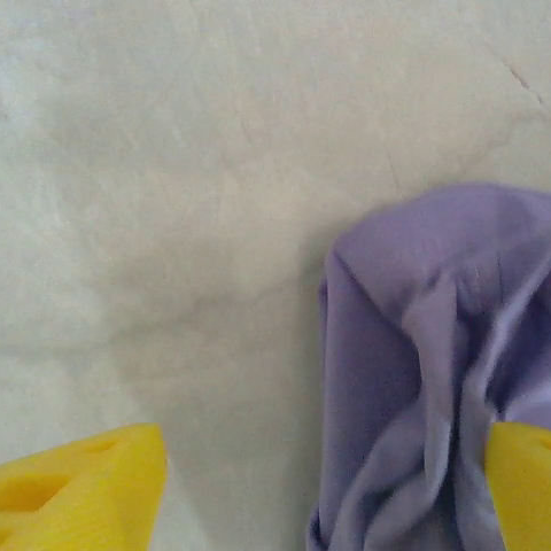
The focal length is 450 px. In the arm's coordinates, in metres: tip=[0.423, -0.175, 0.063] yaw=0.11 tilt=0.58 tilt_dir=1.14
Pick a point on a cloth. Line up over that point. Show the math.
Cloth: at (482, 304)
Where the gripper would land: (278, 402)
Gap right in the image: about 0.046 m
Gap up in the image: about 0.029 m
Image right, in the arm's axes = (cos(yaw), sin(yaw)) = (cos(0.11), sin(0.11)) = (0.994, 0.110)
Image up, in the arm's axes = (-sin(yaw), cos(yaw)) = (-0.110, 0.994)
Move = gap right * image right + gap up * image up = 0.046 * (0.994, 0.110) + 0.029 * (-0.110, 0.994) = (0.043, 0.034) m
Goal = tip + move = (0.423, -0.175) + (0.043, 0.034) = (0.466, -0.141) m
Length of the move = sqrt(0.043^2 + 0.034^2) = 0.055 m
Lined up to begin with (within 0.02 m)? 0.055 >= 0.02, so no
